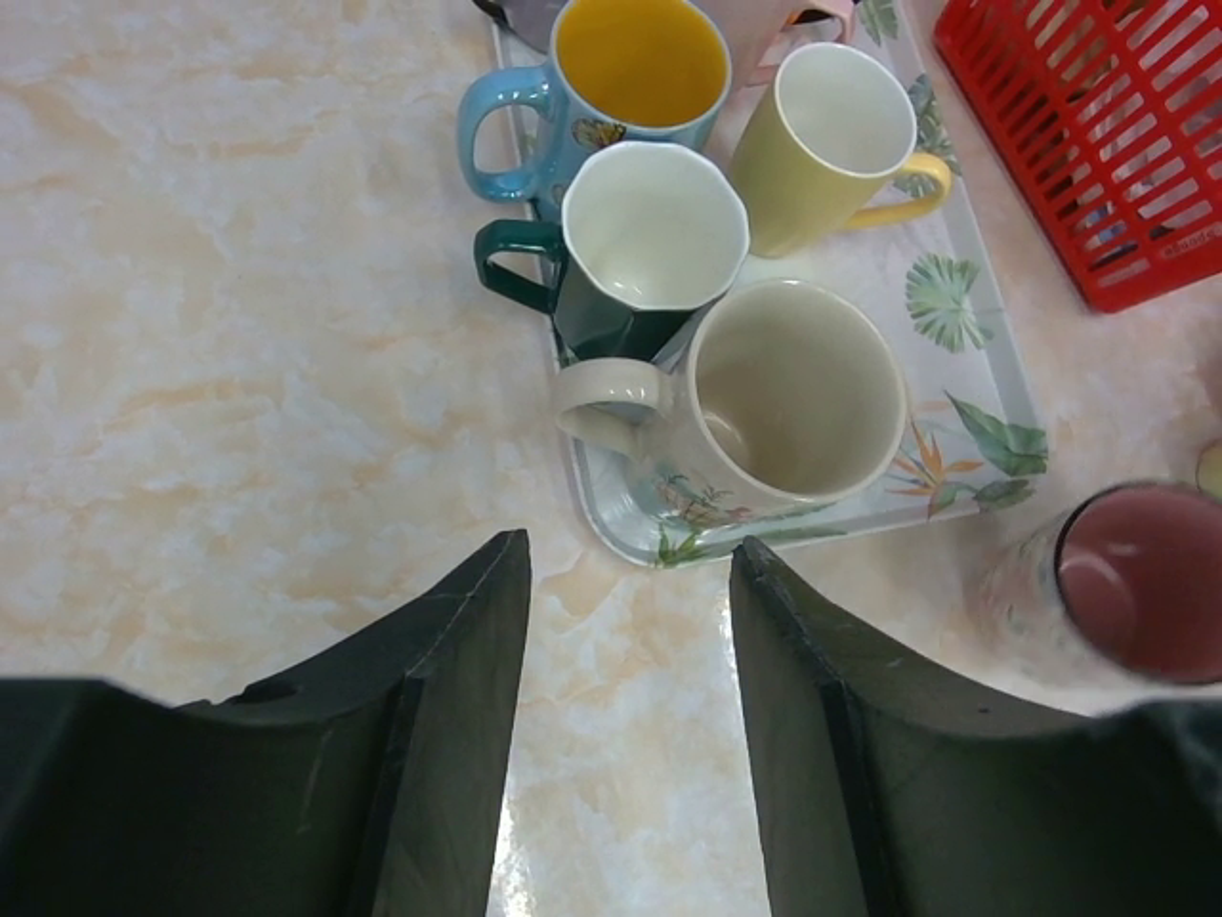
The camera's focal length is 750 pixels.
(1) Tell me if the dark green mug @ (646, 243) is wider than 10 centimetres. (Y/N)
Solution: N
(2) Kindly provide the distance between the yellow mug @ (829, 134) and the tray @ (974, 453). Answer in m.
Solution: Approx. 0.216 metres
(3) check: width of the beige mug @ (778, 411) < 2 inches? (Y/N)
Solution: N
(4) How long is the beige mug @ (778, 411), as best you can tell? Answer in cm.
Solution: Approx. 12.7 centimetres
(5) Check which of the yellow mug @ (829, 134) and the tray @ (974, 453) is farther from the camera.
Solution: The tray
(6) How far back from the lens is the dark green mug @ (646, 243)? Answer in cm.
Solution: Approx. 35.0 centimetres
